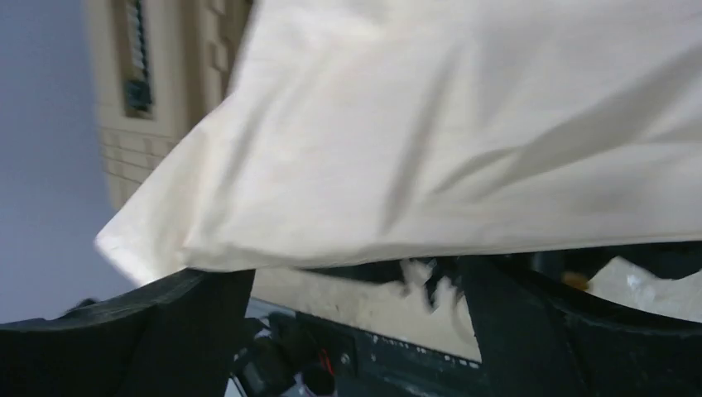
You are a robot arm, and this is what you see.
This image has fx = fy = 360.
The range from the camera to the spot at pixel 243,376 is 47 centimeters.
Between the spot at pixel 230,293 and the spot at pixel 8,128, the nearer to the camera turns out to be the spot at pixel 230,293.
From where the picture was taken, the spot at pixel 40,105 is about 55 centimeters away.
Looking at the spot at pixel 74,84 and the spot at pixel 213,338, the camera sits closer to the spot at pixel 213,338.
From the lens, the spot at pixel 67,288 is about 58 centimeters away.
